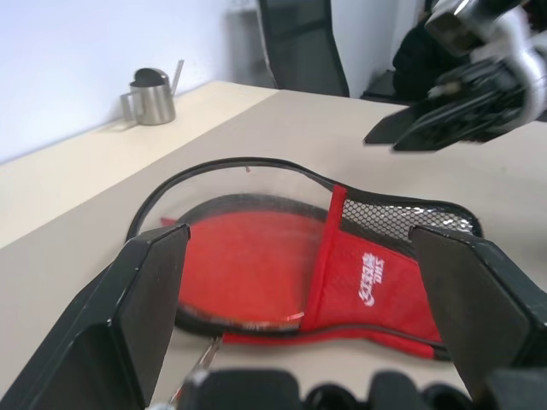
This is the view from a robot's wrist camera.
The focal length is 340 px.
point (145, 113) ↔ point (507, 14) distance (centimetres): 58
nearer item, point (507, 14) vs point (114, 302): point (114, 302)
nearer item, point (297, 272) vs point (144, 383): point (144, 383)
